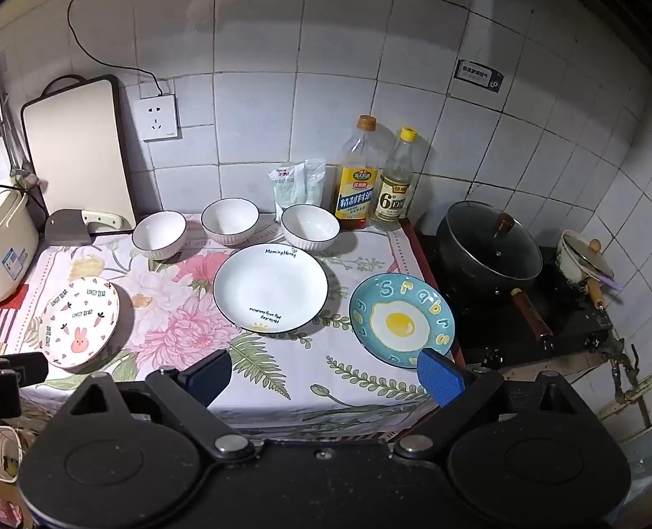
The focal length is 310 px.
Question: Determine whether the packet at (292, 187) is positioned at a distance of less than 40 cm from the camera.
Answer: No

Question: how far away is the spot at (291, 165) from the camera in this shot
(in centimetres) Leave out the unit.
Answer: 61.6

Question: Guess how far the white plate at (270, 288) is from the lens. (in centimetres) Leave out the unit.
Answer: 57.0

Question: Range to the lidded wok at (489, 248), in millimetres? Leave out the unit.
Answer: 580

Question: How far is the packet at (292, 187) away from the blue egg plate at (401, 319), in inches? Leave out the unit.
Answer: 13.6

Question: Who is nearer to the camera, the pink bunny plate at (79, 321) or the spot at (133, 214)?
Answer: pink bunny plate at (79, 321)

